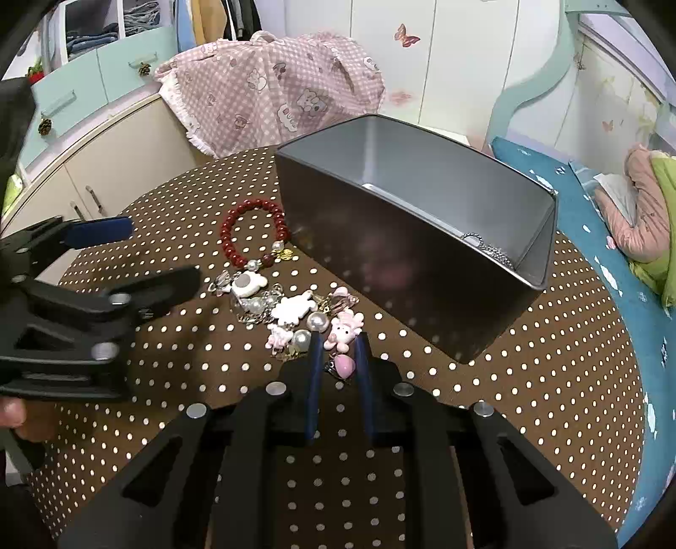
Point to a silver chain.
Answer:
[490,249]

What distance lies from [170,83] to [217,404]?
102.1 centimetres

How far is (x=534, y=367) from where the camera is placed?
4.53 inches

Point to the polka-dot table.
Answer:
[549, 380]

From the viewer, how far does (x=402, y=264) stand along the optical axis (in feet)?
0.36

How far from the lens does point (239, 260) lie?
159mm

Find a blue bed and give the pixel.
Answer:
[612,253]

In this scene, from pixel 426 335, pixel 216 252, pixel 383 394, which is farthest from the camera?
pixel 216 252

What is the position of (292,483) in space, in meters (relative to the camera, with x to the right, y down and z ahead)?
(-0.020, 0.092, 0.087)

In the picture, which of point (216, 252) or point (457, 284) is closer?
point (457, 284)

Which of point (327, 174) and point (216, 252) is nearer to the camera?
point (327, 174)

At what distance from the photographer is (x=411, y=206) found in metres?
0.20

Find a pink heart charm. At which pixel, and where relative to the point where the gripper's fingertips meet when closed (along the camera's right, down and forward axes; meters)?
[343, 365], offset (0.002, 0.006, -0.011)

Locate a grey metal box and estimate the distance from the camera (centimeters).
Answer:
[422,236], 9.3 centimeters

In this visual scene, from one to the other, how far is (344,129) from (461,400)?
176 mm

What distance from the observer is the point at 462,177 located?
5.94 inches

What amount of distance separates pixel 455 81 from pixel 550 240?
4.427 feet

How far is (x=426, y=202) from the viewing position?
186 millimetres

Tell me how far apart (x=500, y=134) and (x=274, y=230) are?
1407 mm

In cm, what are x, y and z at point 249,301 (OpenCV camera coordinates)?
(-4.9, 1.5, 14.0)

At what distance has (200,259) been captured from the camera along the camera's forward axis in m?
0.17

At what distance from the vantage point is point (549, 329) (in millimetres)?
129
